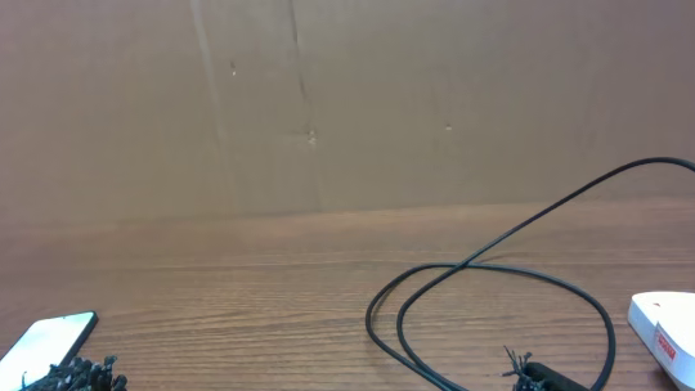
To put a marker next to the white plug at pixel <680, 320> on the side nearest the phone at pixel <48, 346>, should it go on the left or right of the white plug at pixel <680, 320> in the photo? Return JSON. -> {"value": "left"}
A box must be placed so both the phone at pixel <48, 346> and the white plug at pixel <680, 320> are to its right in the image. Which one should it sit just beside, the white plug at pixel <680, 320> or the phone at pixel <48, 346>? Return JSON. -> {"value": "the phone"}
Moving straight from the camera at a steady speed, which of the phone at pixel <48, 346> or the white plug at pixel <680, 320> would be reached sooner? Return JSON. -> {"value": "the white plug"}
